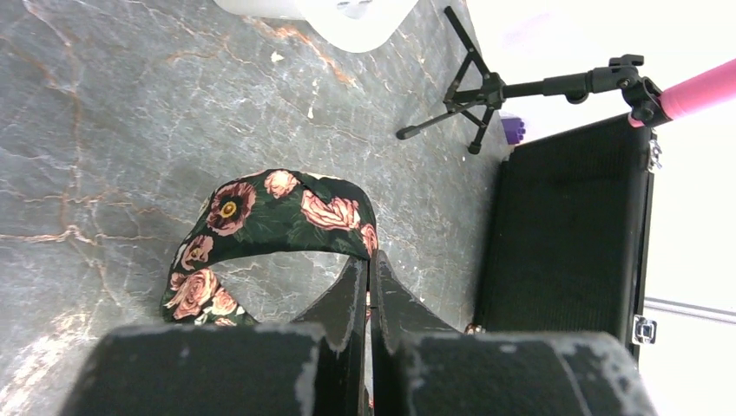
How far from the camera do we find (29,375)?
0.550 feet

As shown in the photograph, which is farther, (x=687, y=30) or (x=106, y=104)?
(x=687, y=30)

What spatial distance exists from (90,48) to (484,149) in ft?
1.658

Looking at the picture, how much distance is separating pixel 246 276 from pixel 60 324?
0.101 metres

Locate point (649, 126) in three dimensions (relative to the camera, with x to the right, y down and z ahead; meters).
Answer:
(0.269, -0.081, 0.362)

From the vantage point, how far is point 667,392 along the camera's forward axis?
2.610 ft

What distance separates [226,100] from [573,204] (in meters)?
0.414

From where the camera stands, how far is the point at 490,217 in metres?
0.617

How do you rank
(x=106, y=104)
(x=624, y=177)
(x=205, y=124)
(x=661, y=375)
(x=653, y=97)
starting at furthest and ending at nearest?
(x=661, y=375) > (x=624, y=177) > (x=653, y=97) > (x=205, y=124) > (x=106, y=104)

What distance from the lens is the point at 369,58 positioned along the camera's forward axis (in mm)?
341

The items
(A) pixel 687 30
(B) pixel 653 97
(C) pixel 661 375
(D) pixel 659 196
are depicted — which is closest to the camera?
(B) pixel 653 97

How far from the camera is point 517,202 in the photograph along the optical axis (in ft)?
1.806

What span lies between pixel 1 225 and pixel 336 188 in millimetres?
143

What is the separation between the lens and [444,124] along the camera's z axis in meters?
0.467

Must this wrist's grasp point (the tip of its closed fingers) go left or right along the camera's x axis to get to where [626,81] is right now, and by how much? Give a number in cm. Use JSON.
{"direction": "right", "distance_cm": 23.2}

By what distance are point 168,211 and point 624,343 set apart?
1.376ft

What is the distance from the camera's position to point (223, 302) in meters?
0.231

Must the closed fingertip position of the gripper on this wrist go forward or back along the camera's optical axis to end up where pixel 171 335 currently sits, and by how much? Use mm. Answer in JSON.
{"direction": "back", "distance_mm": 116}

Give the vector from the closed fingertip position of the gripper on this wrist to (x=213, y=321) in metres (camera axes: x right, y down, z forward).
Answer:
(-0.096, 0.050, 0.077)

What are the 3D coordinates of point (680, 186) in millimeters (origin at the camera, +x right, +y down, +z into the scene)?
(519, -38, 629)

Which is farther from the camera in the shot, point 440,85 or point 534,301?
point 534,301

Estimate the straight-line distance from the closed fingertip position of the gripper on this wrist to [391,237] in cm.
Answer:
24.2

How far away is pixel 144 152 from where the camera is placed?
19.8cm

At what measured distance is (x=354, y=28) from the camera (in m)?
0.167

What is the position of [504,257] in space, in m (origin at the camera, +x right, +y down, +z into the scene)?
(0.191, 0.071, 0.548)

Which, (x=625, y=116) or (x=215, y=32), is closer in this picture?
(x=215, y=32)

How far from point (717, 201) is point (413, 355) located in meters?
0.821
